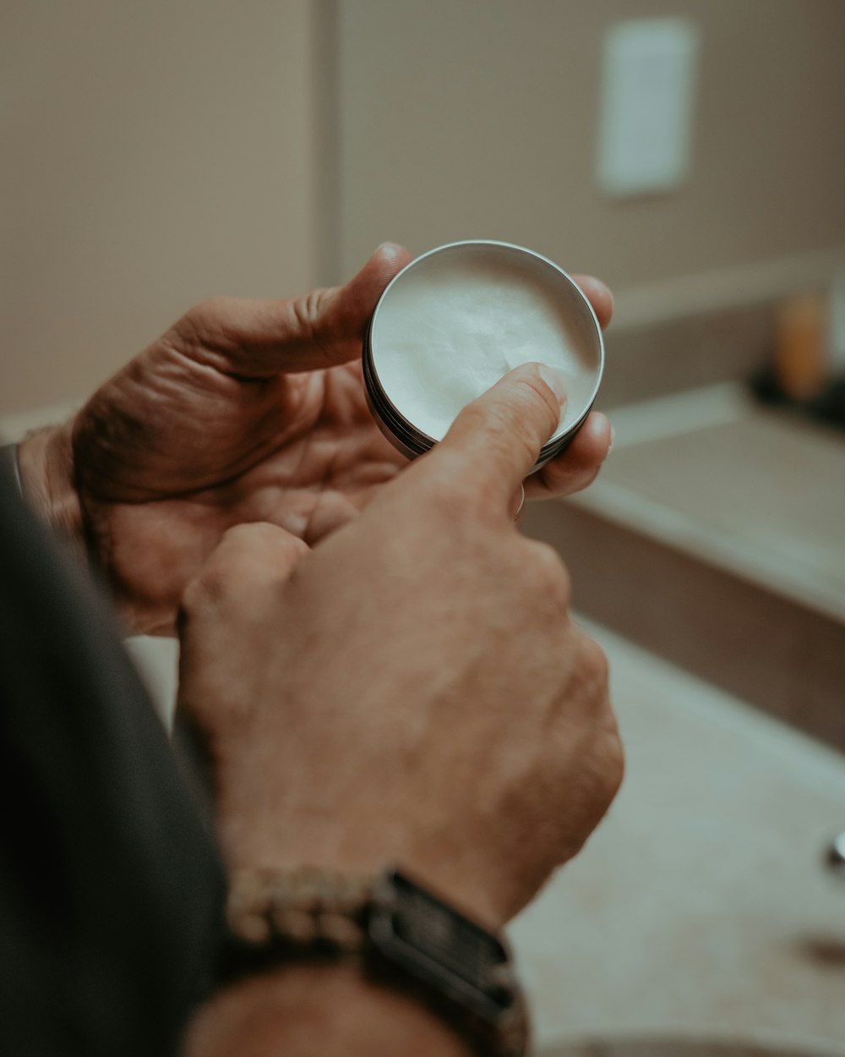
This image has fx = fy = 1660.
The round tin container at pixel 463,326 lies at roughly 54.4cm from the camera.
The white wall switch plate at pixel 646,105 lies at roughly 91.6cm from the camera.
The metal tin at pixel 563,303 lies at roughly 54.9cm from the camera.
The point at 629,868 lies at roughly 72.0cm from the camera.
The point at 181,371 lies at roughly 59.5cm from the camera.
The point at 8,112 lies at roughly 72.8cm from the camera.
